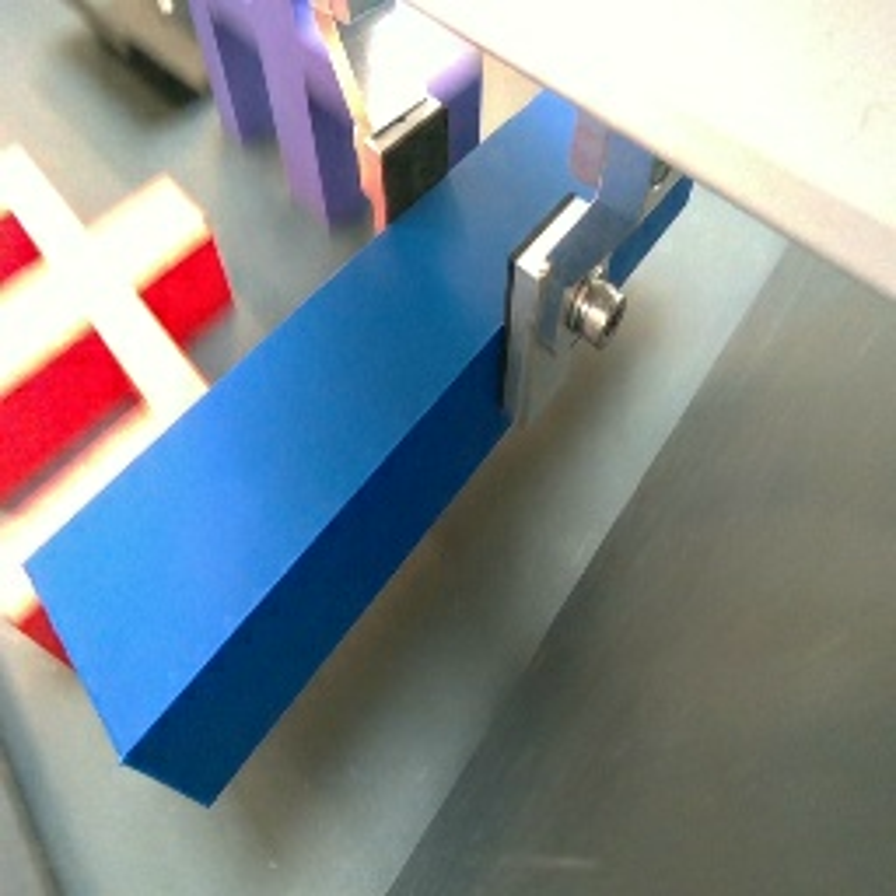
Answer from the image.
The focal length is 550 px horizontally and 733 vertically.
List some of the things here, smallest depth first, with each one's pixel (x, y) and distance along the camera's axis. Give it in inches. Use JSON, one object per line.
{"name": "red block", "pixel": [36, 621], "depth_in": 5.5}
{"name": "red block", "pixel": [40, 418], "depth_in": 7.2}
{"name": "purple block", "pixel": [267, 61], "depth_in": 8.5}

